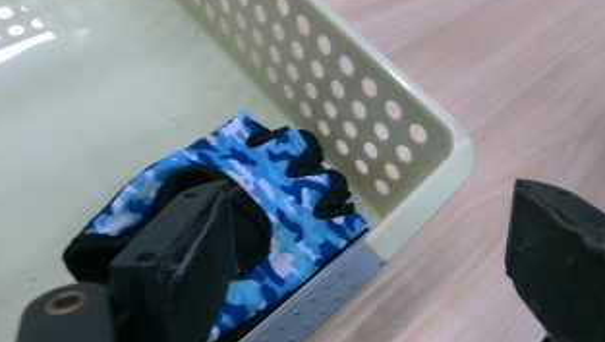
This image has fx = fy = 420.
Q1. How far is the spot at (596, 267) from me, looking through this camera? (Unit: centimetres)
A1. 6.4 centimetres

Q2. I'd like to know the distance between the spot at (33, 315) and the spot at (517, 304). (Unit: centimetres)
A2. 22.0 centimetres

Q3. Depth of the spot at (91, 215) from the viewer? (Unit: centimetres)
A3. 21.1 centimetres

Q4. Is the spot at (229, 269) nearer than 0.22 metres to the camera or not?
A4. Yes

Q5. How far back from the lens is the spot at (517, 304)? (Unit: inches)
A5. 8.4 inches

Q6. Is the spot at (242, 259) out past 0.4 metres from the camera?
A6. No

